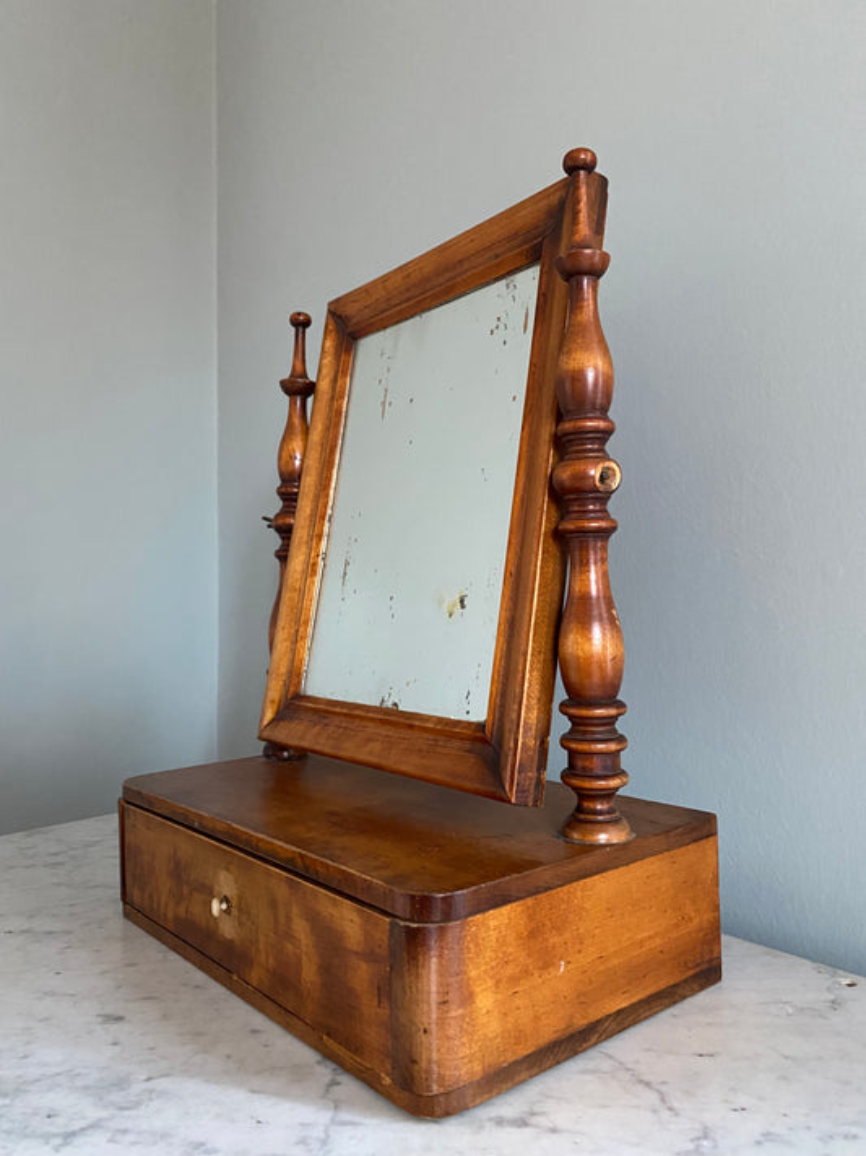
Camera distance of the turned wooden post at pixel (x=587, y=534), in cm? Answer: Approx. 76.3 cm.
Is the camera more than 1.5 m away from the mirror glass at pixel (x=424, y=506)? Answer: No.
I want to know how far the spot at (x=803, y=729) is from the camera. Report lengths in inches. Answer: Approx. 35.3 in.
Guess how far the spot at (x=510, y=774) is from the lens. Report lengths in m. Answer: Approx. 0.763 m.
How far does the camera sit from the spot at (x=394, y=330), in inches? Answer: Approx. 38.3 in.
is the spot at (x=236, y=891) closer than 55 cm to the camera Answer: No.
